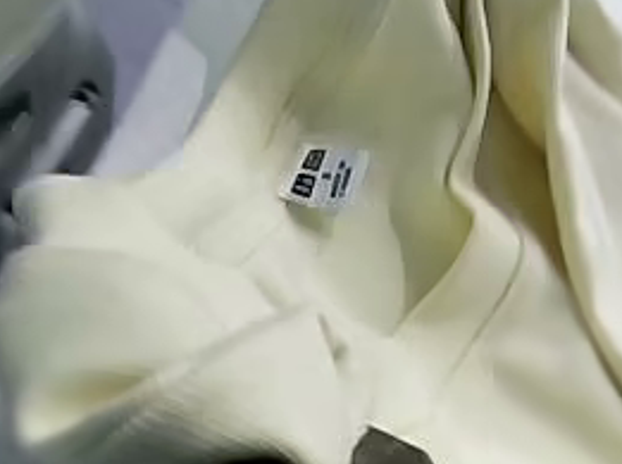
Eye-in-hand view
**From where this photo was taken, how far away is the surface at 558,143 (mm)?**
The depth is 205 mm.

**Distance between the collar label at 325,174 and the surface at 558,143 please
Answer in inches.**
approx 2.6 in

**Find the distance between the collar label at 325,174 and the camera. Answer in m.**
The depth is 0.187 m.

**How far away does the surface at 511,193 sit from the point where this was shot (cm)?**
About 20.1 cm.

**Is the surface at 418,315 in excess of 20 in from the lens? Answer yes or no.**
No.

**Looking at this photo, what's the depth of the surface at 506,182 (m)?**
Somewhere near 0.202 m.

